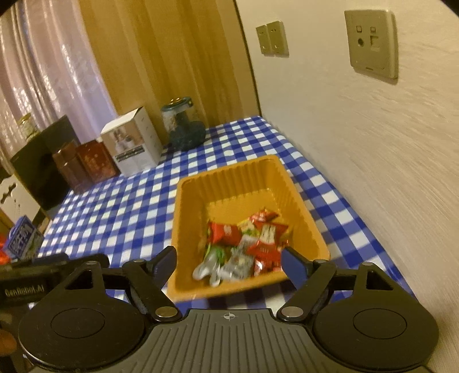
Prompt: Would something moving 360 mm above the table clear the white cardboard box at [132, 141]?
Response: Yes

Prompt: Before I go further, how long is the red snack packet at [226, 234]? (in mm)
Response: 57 mm

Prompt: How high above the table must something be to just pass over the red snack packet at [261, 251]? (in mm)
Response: 45 mm

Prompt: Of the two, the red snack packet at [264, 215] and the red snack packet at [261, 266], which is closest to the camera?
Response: The red snack packet at [261, 266]

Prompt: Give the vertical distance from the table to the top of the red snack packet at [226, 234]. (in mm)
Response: 47 mm

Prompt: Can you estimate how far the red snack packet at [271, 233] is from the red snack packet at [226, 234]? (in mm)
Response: 74 mm

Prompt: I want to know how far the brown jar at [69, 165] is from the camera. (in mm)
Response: 618 mm

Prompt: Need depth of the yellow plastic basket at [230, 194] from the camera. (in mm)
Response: 460 mm

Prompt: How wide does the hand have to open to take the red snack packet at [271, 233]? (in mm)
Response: 33 mm

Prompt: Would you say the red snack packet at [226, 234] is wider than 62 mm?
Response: No

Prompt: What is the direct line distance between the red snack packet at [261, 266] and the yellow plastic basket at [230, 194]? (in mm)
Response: 200 mm

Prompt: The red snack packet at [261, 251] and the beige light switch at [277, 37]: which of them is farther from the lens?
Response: The beige light switch

